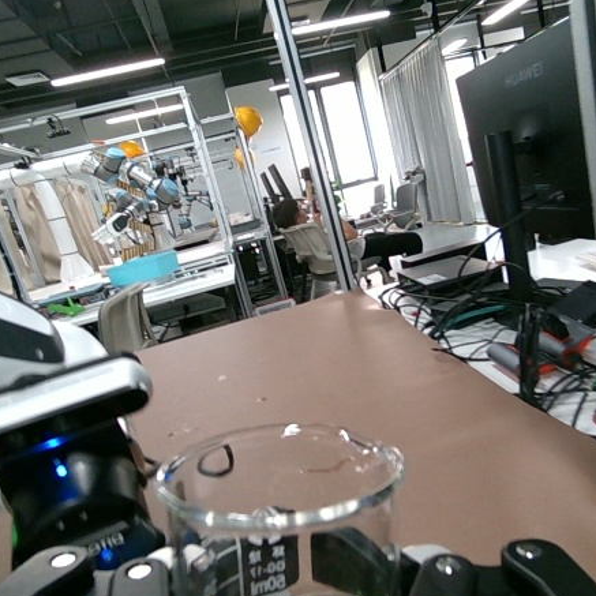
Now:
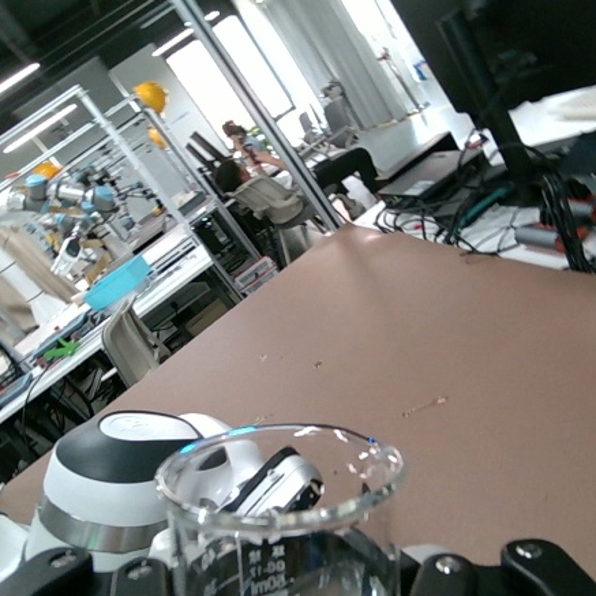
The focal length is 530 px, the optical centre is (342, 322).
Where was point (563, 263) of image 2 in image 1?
[516, 389]
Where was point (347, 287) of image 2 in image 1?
[326, 342]
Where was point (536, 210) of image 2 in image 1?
[515, 333]
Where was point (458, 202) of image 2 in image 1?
[455, 303]
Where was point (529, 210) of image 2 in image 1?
[512, 332]
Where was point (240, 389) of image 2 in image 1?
[186, 397]
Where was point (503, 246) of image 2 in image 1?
[476, 356]
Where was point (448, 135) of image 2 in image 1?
[480, 244]
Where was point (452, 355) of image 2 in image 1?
[375, 434]
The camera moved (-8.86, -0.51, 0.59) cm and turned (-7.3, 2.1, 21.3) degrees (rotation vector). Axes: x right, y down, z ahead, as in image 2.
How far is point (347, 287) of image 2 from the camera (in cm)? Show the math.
Match in image 1: (326, 342)
Lens distortion: small
With the camera's turn undone = (326, 342) rotated by (7.3, -2.1, -21.3) degrees = (303, 284)
Shift in x = 303 - 347 = -44 px
Pixels from centre = 303 - 342 = -39 px
Depth = (focal length * move right - pixels from centre * move ahead) / shift = (530 * (-8.86) - (-39) * 0.59) / (-44) = (-4695.8 - (-23.01)) / (-44) = -4672.79 / (-44) = 106.2 cm
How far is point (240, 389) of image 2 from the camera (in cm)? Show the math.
Match in image 1: (186, 397)
Lens distortion: small
With the camera's turn undone = (186, 397) rotated by (7.3, -2.1, -21.3) degrees = (193, 386)
Shift in x = 193 - 240 = -47 px
Pixels from centre = 193 - 342 = -149 px
Depth = (focal length * move right - pixels from centre * move ahead) / shift = (530 * (-8.86) - (-149) * 0.59) / (-47) = (-4695.8 - (-87.91)) / (-47) = -4607.89 / (-47) = 98.0 cm
